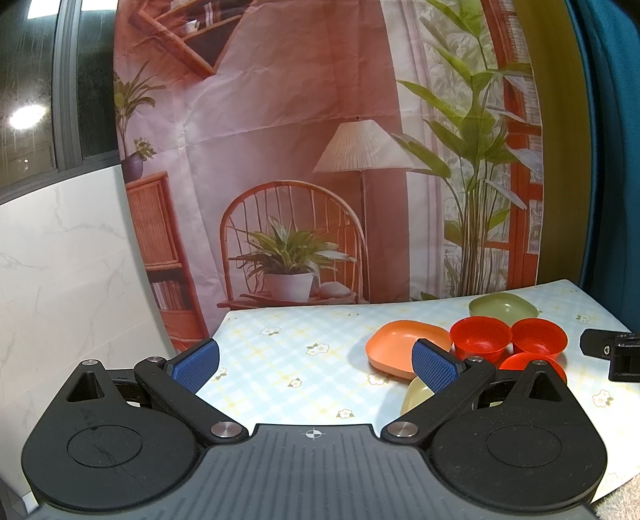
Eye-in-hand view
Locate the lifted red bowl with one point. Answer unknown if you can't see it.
unknown
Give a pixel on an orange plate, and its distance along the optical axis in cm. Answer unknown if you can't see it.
[403, 347], 53.0 centimeters
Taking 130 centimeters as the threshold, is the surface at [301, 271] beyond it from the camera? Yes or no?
no
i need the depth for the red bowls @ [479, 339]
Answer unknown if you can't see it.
I'd say 48.7 centimeters.
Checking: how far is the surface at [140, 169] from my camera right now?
It's roughly 74.1 centimeters from the lens.
